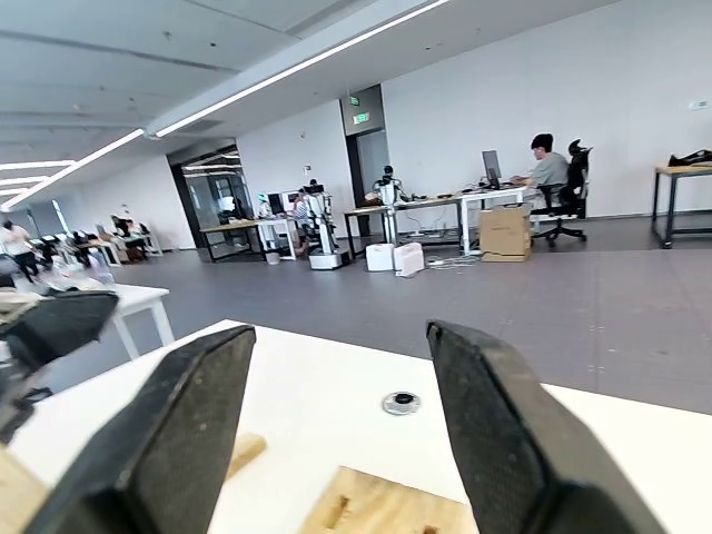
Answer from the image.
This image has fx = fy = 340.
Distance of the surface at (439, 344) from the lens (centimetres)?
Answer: 9.1 centimeters.
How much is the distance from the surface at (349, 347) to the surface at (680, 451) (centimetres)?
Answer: 43.4 centimeters.
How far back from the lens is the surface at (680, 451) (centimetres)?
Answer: 30.5 centimeters.
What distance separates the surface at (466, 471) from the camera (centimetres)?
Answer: 7.4 centimeters.
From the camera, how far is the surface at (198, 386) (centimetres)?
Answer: 6.7 centimeters.
